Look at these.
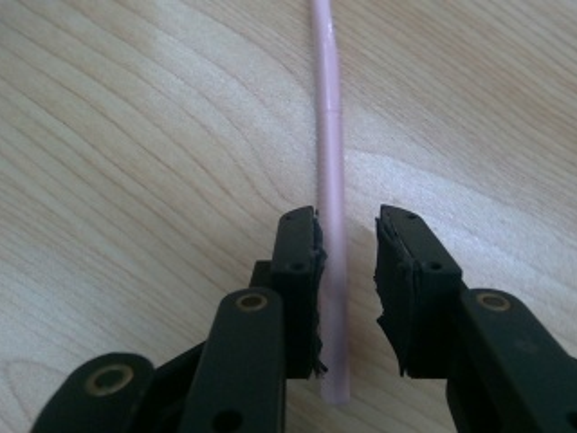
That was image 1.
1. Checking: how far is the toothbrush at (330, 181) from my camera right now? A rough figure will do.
Roughly 127 millimeters from the viewpoint.
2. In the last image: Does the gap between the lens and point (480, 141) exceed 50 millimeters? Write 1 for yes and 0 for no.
1
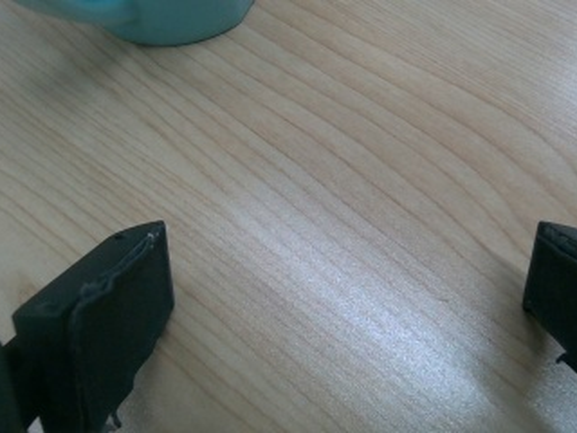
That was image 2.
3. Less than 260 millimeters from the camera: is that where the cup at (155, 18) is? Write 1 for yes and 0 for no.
1
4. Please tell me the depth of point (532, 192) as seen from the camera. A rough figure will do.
Around 110 millimeters.
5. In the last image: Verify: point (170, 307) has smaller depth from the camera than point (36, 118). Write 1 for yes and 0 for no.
1
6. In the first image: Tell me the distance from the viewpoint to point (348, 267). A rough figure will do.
It's 120 millimeters away.
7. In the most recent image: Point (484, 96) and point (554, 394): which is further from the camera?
I'd go with point (484, 96).
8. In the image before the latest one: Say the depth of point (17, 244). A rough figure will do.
Depth: 136 millimeters.
